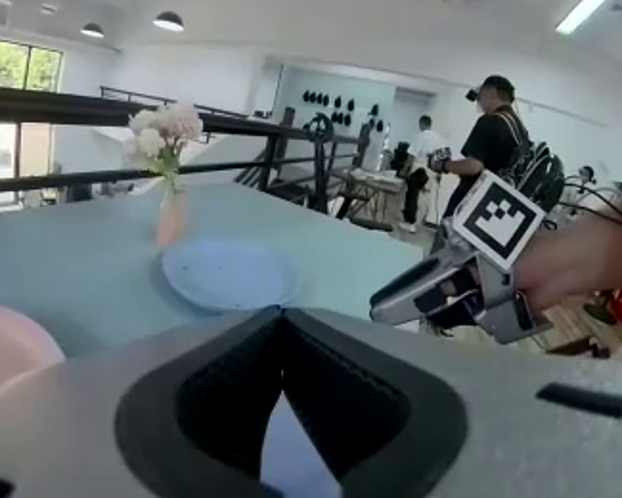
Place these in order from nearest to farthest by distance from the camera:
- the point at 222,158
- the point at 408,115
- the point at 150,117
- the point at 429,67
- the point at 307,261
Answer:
1. the point at 150,117
2. the point at 307,261
3. the point at 222,158
4. the point at 429,67
5. the point at 408,115

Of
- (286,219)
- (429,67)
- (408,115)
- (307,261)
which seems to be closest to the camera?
(307,261)

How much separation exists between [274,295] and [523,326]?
0.373 meters

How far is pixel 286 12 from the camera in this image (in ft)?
12.289

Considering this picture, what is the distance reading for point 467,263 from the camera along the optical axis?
0.268m

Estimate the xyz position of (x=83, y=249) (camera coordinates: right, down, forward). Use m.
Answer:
(-0.417, 0.025, 0.452)

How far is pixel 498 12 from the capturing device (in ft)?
9.610

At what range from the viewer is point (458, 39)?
3273 millimetres

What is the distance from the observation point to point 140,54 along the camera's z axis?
461.0 centimetres

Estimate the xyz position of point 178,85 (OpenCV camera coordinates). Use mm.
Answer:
(-2604, -3134, 4664)

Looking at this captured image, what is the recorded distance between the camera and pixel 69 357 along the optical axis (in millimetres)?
277

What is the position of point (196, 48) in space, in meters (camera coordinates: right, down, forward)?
(-2.181, -3.745, 4.328)

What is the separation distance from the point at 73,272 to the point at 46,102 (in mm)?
451

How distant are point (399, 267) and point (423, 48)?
4215 millimetres

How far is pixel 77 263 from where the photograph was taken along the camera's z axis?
41.6 cm

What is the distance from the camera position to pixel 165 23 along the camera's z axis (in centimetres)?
327.0

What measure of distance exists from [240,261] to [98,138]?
6986mm

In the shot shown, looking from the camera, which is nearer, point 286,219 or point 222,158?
point 286,219

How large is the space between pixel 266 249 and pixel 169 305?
24.6cm

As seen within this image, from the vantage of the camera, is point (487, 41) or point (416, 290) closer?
point (416, 290)

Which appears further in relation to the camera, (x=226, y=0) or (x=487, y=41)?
(x=226, y=0)

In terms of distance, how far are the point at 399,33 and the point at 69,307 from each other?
4.836 metres

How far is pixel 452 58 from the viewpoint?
3409 millimetres
